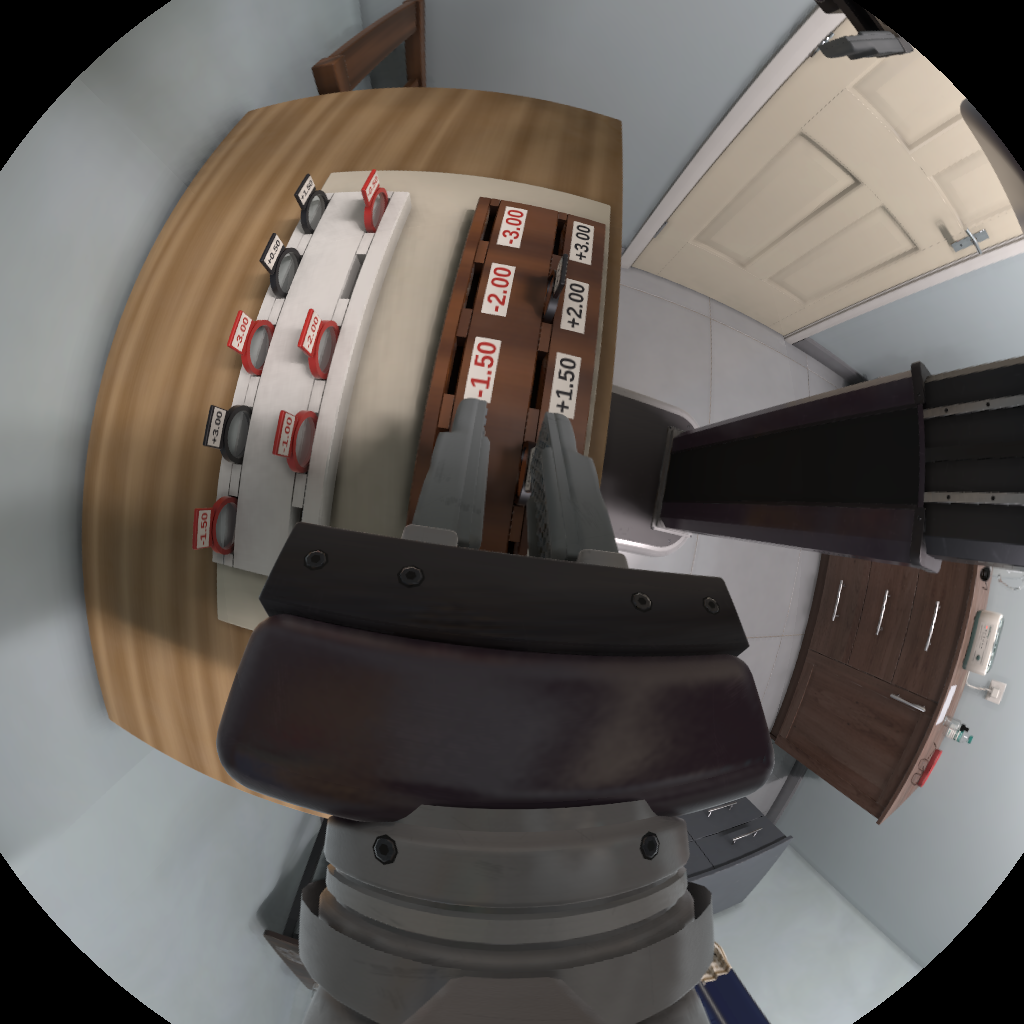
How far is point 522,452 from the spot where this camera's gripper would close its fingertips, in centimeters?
7.4

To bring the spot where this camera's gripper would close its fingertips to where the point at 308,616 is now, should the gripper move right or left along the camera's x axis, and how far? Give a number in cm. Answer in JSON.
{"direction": "left", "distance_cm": 3.2}

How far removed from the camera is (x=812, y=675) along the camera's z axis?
113.2cm

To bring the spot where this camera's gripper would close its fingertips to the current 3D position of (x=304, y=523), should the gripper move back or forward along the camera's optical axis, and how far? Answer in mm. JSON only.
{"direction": "back", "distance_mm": 86}

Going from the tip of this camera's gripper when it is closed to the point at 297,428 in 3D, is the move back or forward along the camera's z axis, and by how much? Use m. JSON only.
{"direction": "forward", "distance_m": 0.031}

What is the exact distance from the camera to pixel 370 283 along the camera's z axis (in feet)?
0.667

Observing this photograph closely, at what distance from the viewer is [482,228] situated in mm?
210

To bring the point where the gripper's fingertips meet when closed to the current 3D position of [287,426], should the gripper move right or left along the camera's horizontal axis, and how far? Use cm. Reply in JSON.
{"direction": "left", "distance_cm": 12.0}

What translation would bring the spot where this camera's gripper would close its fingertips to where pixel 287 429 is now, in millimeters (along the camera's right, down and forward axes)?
(-120, -13, 21)

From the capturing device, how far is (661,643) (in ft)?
0.199

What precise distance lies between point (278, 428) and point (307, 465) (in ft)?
0.147

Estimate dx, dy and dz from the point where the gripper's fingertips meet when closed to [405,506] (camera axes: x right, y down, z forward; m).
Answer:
(-0.067, 0.028, 0.081)

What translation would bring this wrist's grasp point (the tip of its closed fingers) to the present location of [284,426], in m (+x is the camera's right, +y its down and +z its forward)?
(-0.119, -0.013, 0.017)

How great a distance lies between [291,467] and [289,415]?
3.4 cm

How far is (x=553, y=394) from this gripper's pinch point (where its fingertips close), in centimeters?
8.4

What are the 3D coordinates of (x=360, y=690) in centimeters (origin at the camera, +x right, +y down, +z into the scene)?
(-2.1, 2.5, 4.4)

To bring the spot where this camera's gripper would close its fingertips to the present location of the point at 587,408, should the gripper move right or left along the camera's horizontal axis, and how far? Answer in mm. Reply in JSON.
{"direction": "right", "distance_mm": 48}

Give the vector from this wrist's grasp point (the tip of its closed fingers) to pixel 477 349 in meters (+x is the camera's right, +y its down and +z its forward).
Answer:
(-0.020, -0.068, 0.062)

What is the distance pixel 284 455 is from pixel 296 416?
0.026m

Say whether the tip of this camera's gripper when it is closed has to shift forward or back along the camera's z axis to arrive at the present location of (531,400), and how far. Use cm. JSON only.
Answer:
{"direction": "forward", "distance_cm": 8.4}
